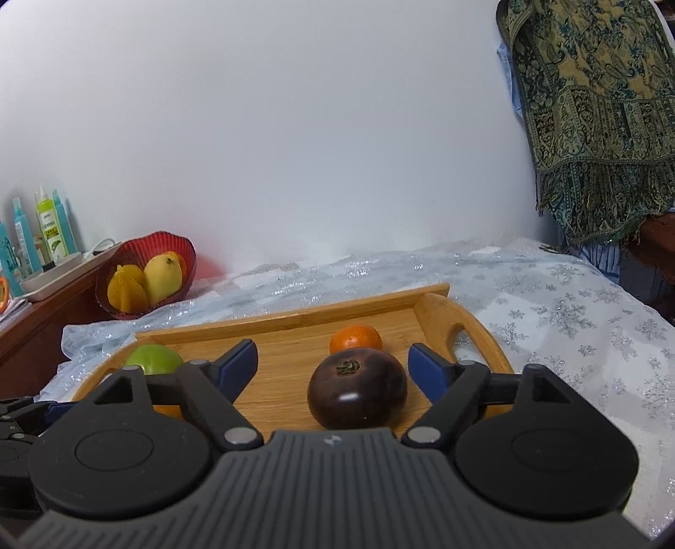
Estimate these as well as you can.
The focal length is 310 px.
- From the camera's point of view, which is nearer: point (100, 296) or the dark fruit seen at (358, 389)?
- the dark fruit seen at (358, 389)
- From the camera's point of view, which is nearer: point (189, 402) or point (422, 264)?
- point (189, 402)
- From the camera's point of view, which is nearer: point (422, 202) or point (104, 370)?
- point (104, 370)
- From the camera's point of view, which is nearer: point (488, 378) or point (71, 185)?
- point (488, 378)
